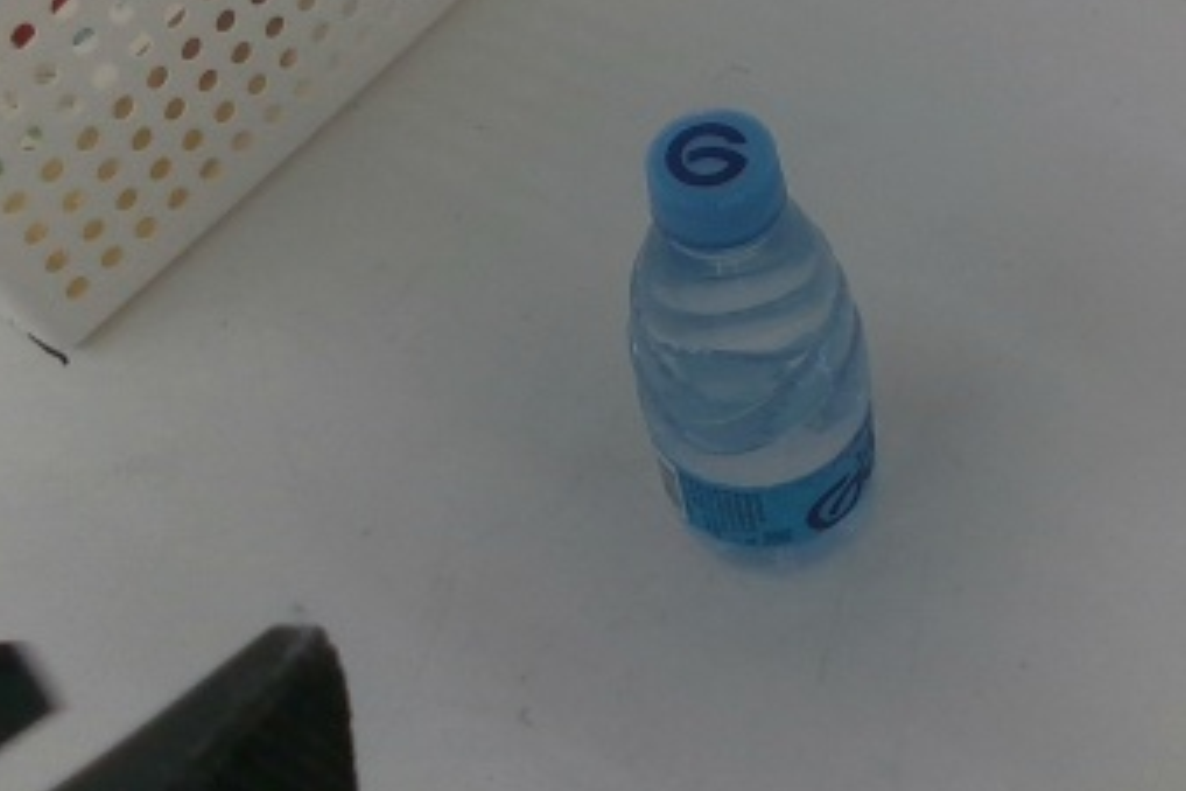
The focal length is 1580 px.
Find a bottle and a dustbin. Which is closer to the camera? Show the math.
Bottle: at (753, 351), depth: about 38.6 cm
Dustbin: at (225, 15), depth: about 53.1 cm
Compare the depths: 38.6 < 53.1
Answer: bottle
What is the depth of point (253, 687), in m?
0.103
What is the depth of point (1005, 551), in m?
0.478
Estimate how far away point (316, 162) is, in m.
0.592
